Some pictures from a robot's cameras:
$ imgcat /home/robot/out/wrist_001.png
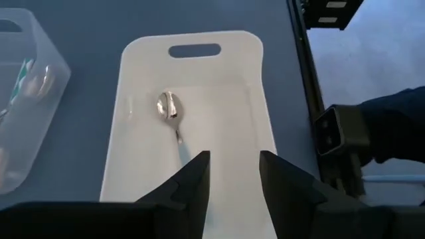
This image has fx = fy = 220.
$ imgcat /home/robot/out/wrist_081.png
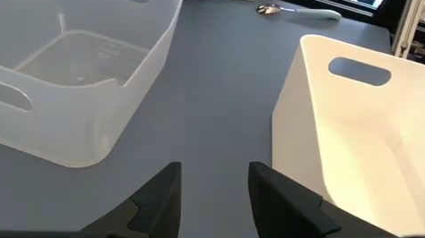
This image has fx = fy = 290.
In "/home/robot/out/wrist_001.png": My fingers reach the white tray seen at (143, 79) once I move 9.3 cm to the left, 1.6 cm up and 15.4 cm forward.
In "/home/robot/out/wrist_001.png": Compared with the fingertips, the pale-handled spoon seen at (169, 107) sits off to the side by 6.5 cm to the left.
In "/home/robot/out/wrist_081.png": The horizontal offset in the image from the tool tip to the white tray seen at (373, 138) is 17.6 cm to the right.
